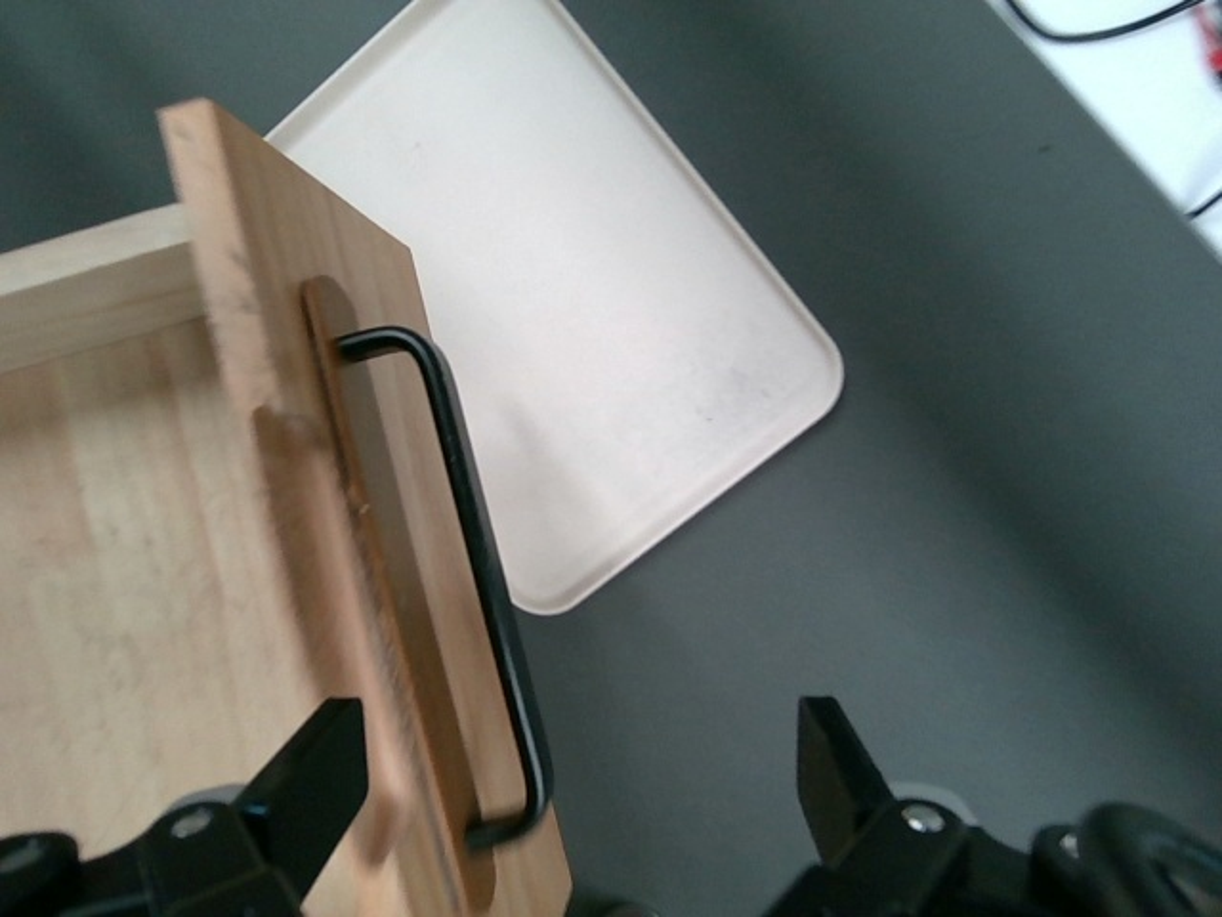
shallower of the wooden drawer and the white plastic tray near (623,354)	wooden drawer
